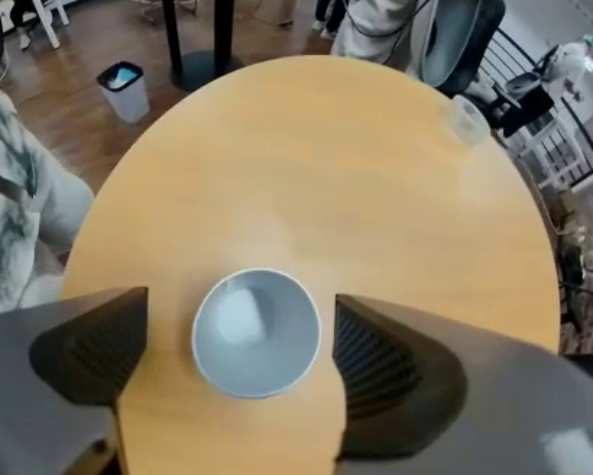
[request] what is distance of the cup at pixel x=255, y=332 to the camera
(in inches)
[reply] Approx. 8.1 inches.
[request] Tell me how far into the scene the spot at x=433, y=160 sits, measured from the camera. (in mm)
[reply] Approx. 358 millimeters.
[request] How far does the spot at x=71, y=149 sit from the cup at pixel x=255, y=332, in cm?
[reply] Approx. 151.0 centimeters.
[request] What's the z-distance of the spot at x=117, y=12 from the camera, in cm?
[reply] Approx. 114.0 centimeters.
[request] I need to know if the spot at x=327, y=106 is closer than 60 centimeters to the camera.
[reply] Yep.
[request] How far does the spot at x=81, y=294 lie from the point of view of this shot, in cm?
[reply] Approx. 15.6 centimeters.
